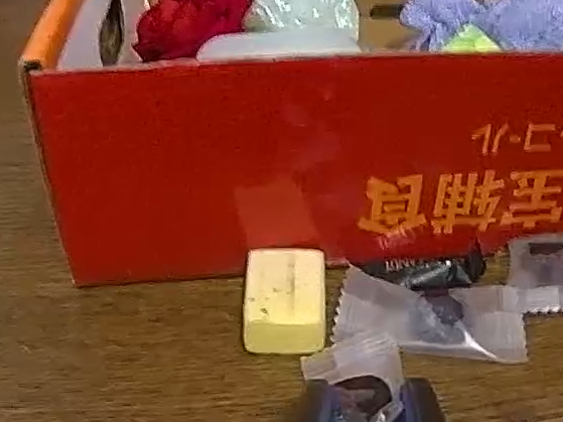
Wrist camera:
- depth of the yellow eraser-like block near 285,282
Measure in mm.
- 205 mm
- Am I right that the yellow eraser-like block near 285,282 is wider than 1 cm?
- Yes
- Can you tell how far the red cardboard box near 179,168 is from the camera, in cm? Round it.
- 20 cm
